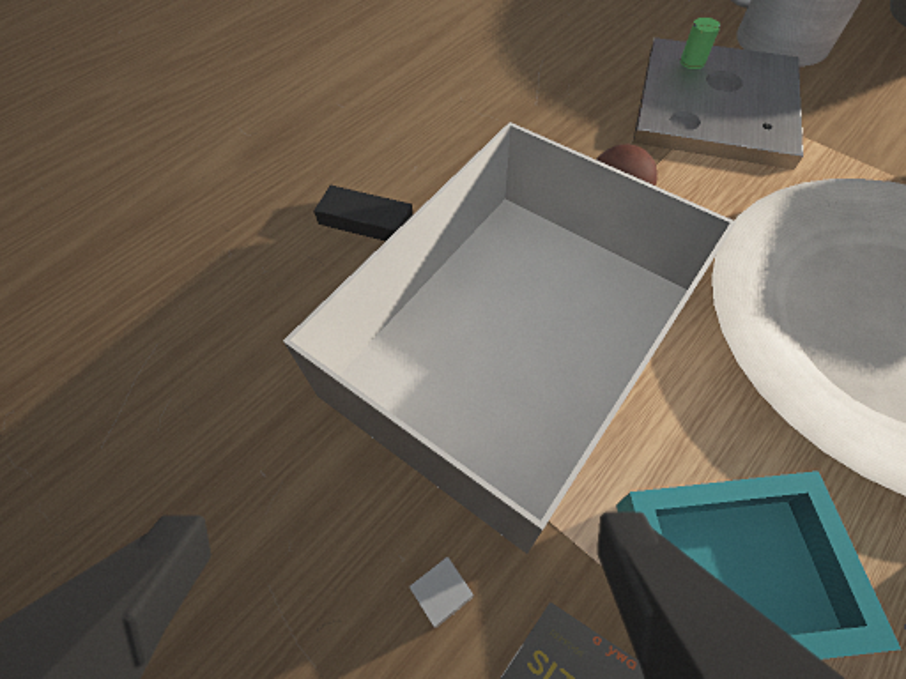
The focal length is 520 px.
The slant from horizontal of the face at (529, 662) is 44°.
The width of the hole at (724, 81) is 0.027 meters.
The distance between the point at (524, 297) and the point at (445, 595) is 0.171 meters.
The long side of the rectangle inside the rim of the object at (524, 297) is 0.182 meters.
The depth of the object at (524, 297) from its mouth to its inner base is 0.059 meters.
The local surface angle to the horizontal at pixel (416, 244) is 90°.
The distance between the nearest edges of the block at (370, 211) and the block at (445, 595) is 0.198 meters.
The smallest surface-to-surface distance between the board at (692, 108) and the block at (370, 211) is 0.176 meters.
